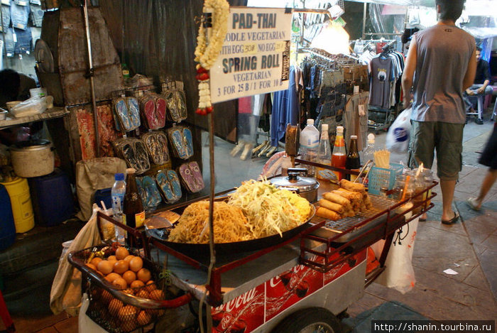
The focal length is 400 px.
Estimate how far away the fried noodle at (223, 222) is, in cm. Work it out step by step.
Edges: (169, 233), (251, 233)
Real size ~ 37.2 cm
Apparent size = 251 - 169 = 82 px
Distance = focal length * real size / apparent size = 400 * 37.2 / 82 = 181.5 cm
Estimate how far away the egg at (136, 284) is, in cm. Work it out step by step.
Edges: (129, 285), (144, 284)
Real size ~ 6.5 cm
Apparent size = sqrt((144 - 129)**2 + (285 - 284)**2) = 15 px
Distance = focal length * real size / apparent size = 400 * 6.5 / 15 = 173.3 cm
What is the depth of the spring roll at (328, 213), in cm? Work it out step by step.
Edges: (316, 211), (341, 217)
Real size ~ 14.2 cm
Apparent size = sqrt((341 - 316)**2 + (217 - 211)**2) = 26 px
Distance = focal length * real size / apparent size = 400 * 14.2 / 26 = 218.5 cm
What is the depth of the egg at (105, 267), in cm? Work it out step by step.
Edges: (96, 267), (113, 267)
Real size ~ 7.2 cm
Apparent size = 113 - 96 = 17 px
Distance = focal length * real size / apparent size = 400 * 7.2 / 17 = 169.4 cm
